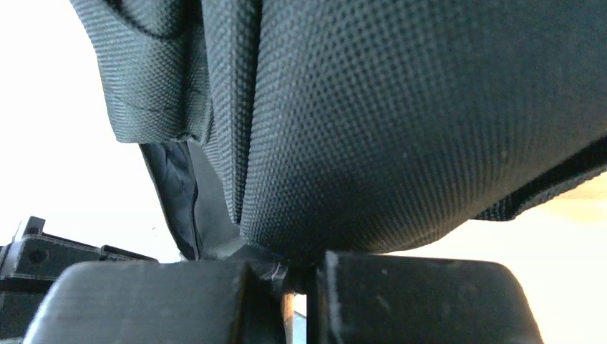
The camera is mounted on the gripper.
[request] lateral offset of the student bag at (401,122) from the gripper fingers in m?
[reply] Right by 0.026 m.
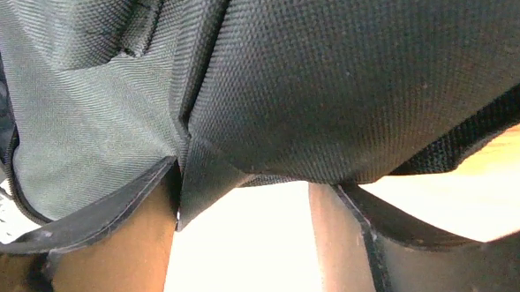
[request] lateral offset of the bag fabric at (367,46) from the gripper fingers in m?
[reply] Right by 0.031 m.
